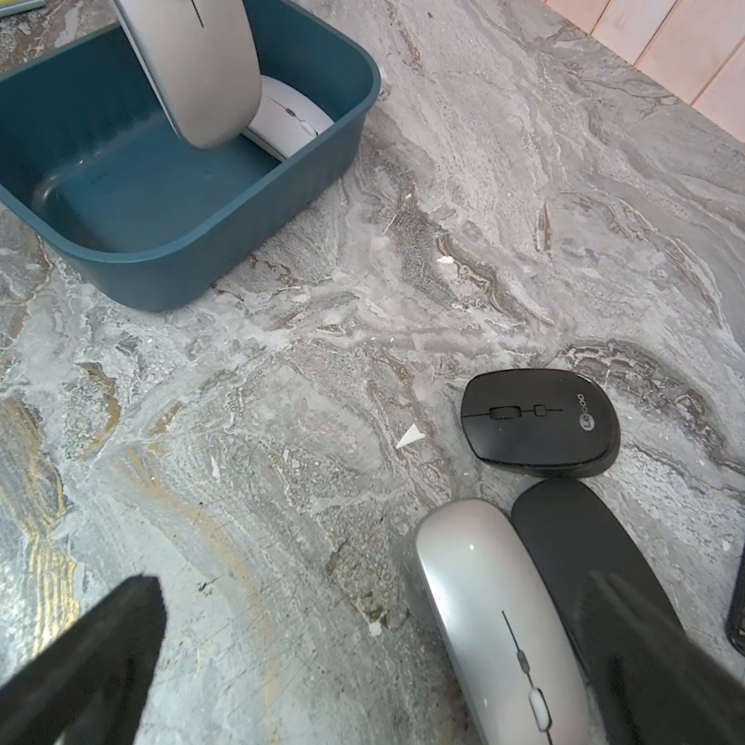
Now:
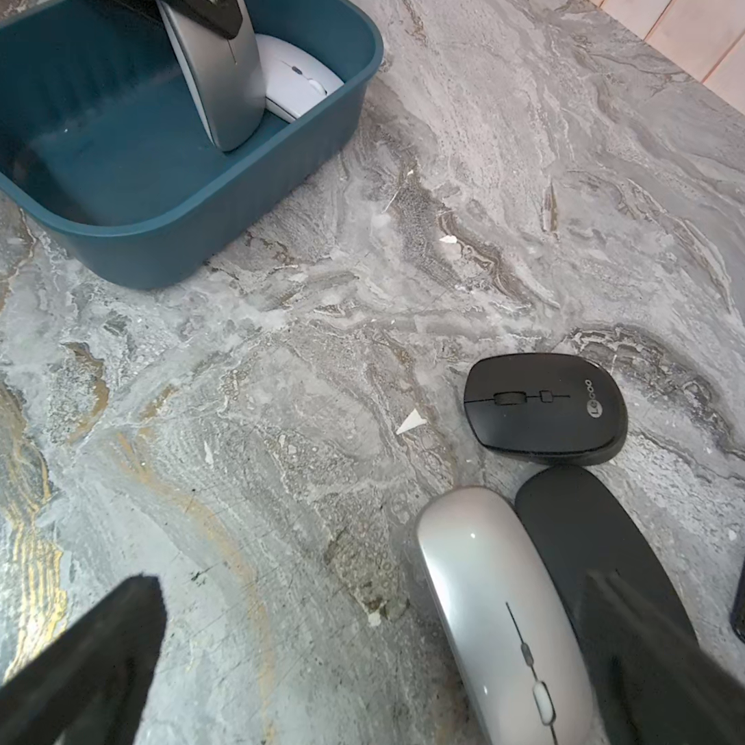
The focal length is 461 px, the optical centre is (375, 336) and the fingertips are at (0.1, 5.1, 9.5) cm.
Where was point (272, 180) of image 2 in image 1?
[275, 208]
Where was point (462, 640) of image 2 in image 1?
[460, 648]
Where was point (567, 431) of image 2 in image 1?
[560, 444]
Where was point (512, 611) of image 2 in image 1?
[508, 620]
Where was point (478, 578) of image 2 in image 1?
[476, 587]
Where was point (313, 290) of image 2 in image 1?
[315, 310]
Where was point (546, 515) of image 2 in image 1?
[541, 526]
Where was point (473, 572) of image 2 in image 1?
[471, 581]
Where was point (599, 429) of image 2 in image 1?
[592, 442]
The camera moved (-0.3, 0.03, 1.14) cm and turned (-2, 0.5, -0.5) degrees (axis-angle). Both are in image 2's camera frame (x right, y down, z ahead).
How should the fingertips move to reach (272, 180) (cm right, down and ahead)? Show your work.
Same point in image 1: (275, 208)
Lens distortion: small
Corrected for the turn = (275, 208) rotated by (2, -0.5, 0.5) degrees = (271, 189)
Parallax in y = 189 - 180 = 9 px, too small to triangulate
Depth ≈ 27.8 cm
Right of the camera ≈ -6.2 cm
Down from the camera ≈ -8.8 cm
Offset = (right, down, depth) - fingertips = (-6.2, -8.8, 27.8) - (0.1, 5.1, 9.5) = (-6.3, -13.9, 18.3) cm
Would the fingertips close on that exact spot? no
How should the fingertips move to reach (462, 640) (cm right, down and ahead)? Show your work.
Same point in image 1: (460, 648)
Lens distortion: small
Corrected for the turn = (460, 648) rotated by (2, -0.5, 0.5) degrees = (451, 625)
Parallax in y = 625 - 640 = -15 px
Pixels from centre = 625 - 336 = 289 px
Depth = (focal length × move down - pixels from centre × move ahead) / parallax = (461 × 0.03 - 289 × 1.14) / (-15) = (13.83 - 329.46) / (-15) = -315.63 / (-15) = 21.0 cm
Right of the camera ≈ 4.0 cm
Down from the camera ≈ 13.0 cm
Offset = (right, down, depth) - fingertips = (4.0, 13.0, 21.0) - (0.1, 5.1, 9.5) = (3.9, 7.9, 11.5) cm
Would the fingertips close on that exact spot? no
